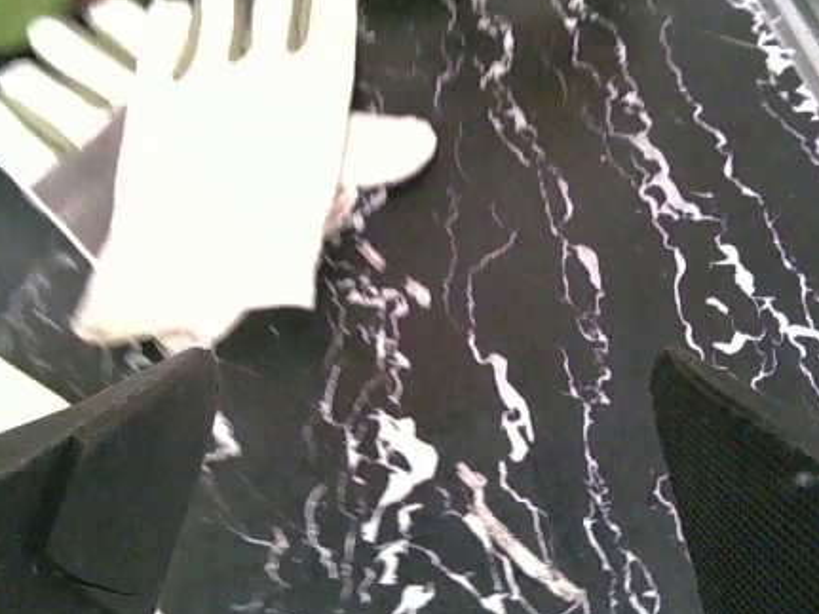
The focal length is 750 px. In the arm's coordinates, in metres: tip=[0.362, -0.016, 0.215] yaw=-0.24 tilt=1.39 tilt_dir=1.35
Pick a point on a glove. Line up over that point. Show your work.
Glove: at (162, 187)
Where the gripper would land: (502, 543)
Gap right in the image ~ -0.176 m
Gap up in the image ~ 0.182 m
Image right, in the arm's axes = (cos(yaw), sin(yaw)) = (cos(-0.24), sin(-0.24)) = (0.971, -0.238)
Image up, in the arm's axes = (-sin(yaw), cos(yaw)) = (0.238, 0.971)
Move = gap right * image right + gap up * image up = -0.176 * (0.971, -0.238) + 0.182 * (0.238, 0.971) = (-0.128, 0.219) m
Target = tip + move = (0.362, -0.016) + (-0.128, 0.219) = (0.234, 0.203) m
Length of the move = sqrt((-0.128)**2 + 0.219**2) = 0.254 m
Lined up before moving (within 0.02 m)? 0.254 >= 0.02, so no
